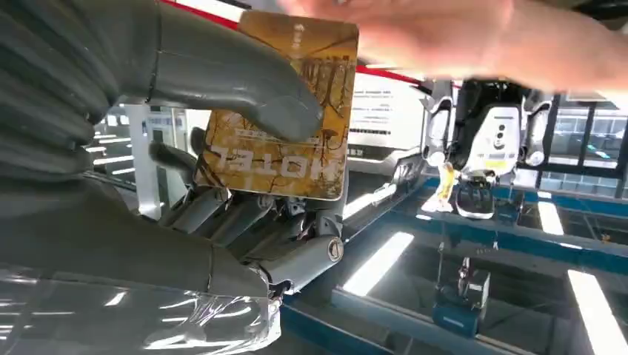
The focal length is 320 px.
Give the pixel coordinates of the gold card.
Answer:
(275, 164)

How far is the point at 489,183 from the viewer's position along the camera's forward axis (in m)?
1.905

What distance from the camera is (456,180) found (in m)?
1.924
